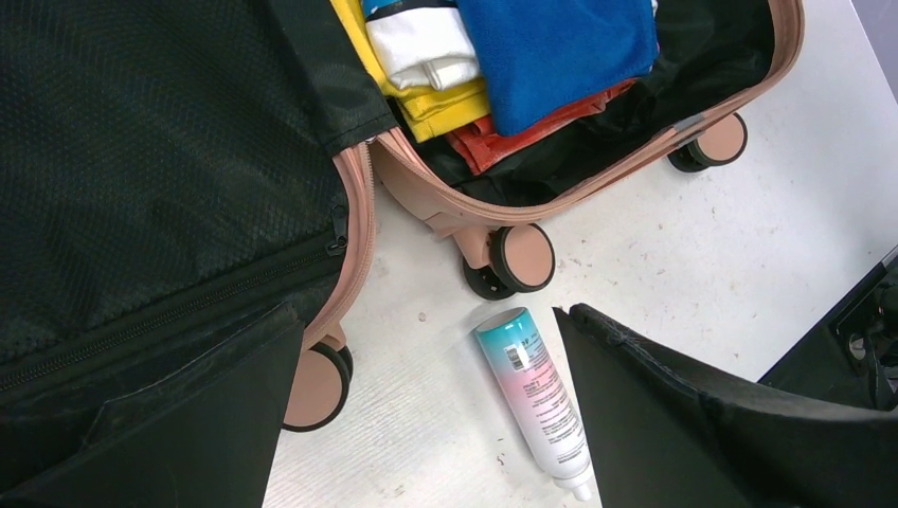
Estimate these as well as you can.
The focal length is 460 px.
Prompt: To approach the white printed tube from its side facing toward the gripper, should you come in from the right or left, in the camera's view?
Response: Left.

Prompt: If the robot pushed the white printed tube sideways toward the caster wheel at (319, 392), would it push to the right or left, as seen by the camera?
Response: Left.

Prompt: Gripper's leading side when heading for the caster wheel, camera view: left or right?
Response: Left.

